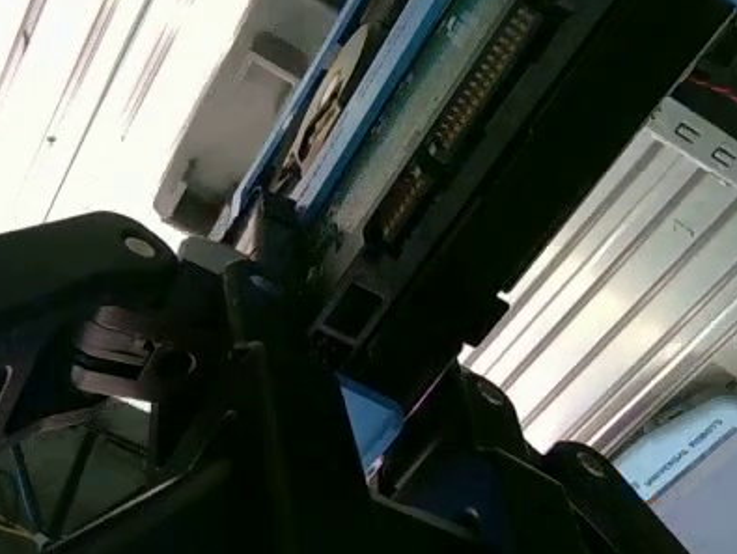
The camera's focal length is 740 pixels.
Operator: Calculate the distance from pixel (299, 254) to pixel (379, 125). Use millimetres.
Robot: 28 mm
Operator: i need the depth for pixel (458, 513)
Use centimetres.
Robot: 10.3 cm
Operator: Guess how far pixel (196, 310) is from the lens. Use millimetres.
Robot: 114 mm
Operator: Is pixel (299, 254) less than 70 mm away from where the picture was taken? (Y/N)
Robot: N
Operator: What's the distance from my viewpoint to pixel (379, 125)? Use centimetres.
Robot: 14.2 cm
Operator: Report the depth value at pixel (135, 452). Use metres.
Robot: 1.622 m
